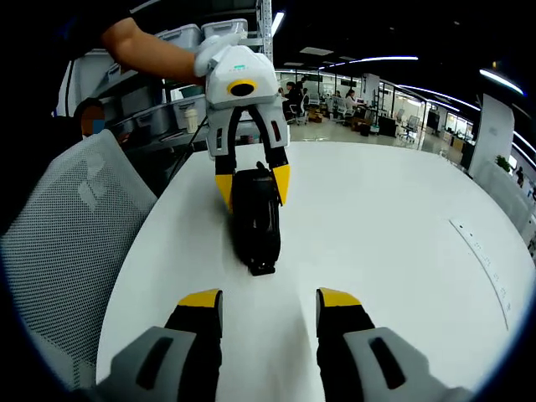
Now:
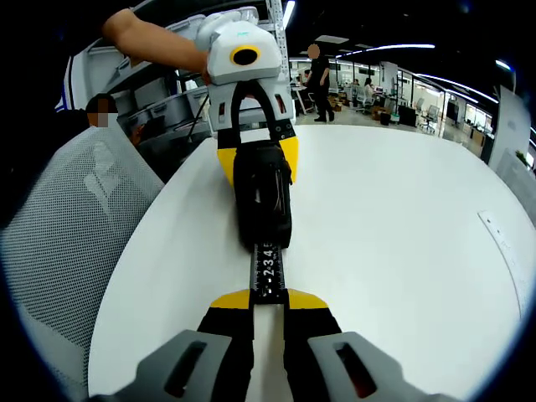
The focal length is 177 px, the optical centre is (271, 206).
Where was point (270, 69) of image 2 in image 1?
[266, 97]
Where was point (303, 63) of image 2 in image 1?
[286, 74]
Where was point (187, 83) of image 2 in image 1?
[172, 92]
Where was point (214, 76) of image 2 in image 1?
[213, 103]
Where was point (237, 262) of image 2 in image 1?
[234, 273]
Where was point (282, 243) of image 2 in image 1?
[273, 257]
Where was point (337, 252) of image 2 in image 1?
[322, 260]
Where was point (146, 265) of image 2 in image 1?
[147, 277]
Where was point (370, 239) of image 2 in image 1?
[350, 248]
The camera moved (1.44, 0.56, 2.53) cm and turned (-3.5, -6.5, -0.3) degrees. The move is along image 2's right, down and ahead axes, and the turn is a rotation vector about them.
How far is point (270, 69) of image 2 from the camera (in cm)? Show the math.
In image 1: (266, 97)
Lens distortion: too large to triangulate
Depth ~ 14.5 cm
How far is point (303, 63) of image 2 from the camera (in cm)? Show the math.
In image 1: (286, 74)
Lens distortion: too large to triangulate
Depth ~ 427.8 cm
